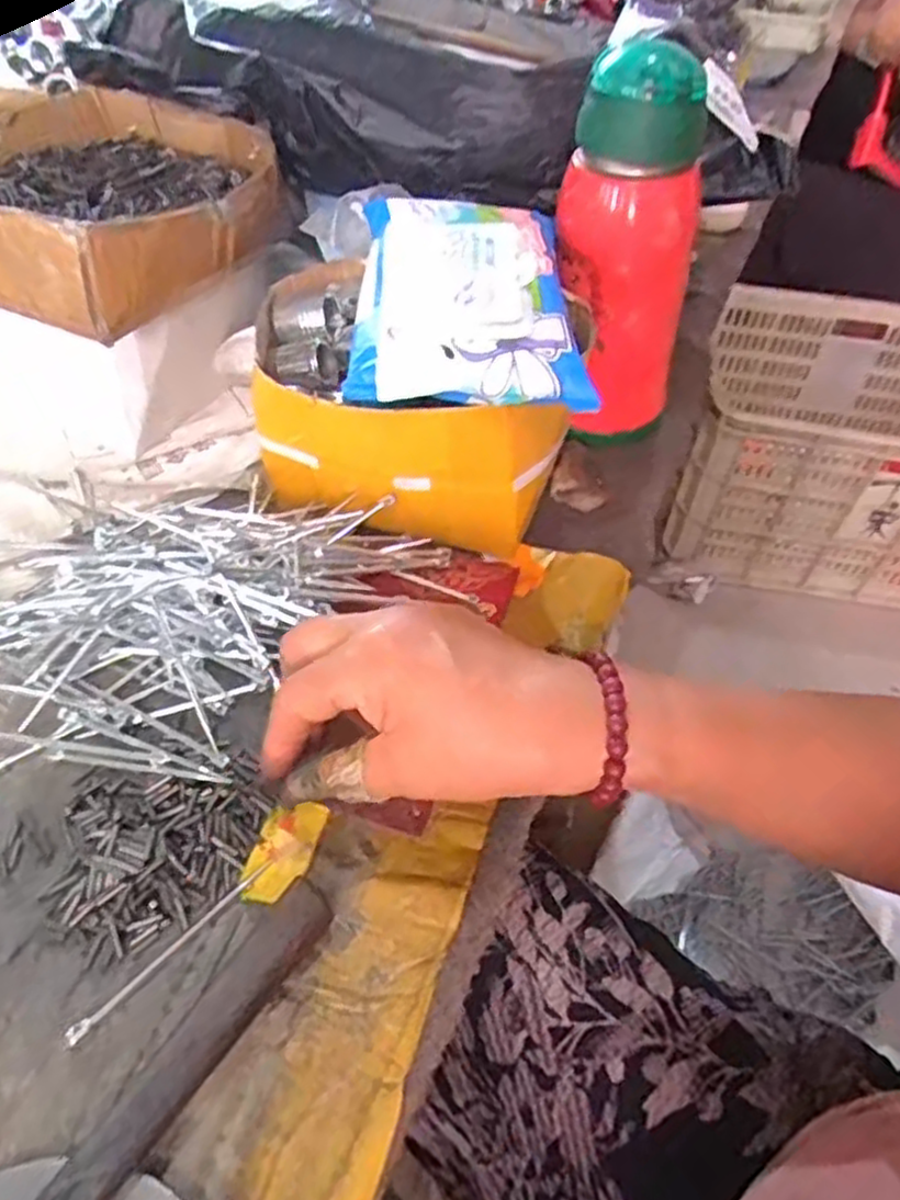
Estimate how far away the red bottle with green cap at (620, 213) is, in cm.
45.7
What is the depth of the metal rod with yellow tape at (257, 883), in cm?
31.5
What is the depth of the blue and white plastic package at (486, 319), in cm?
40.0
